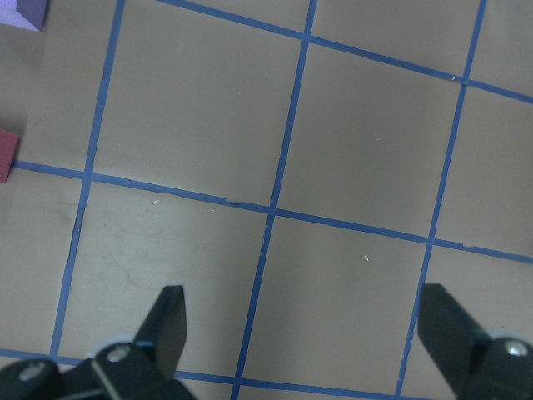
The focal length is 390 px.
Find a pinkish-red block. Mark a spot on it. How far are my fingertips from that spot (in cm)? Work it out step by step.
Where the fingertips would meet: pixel (301, 293), depth ≈ 15.9 cm
Pinkish-red block: pixel (7, 153), depth ≈ 45.3 cm
Ahead = object depth − fingertip depth = 45.3 − 15.9 = 29.4 cm
Right of the fingertips ≈ -32.2 cm
Down from the fingertips ≈ -9.1 cm
Straight-line distance = √(ahead² + right² + down²) = √(29.4² + (-32.2)² + (-9.1)²) = 44.5 cm
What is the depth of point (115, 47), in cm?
48.2
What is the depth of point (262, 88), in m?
0.514
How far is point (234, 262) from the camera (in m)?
0.520
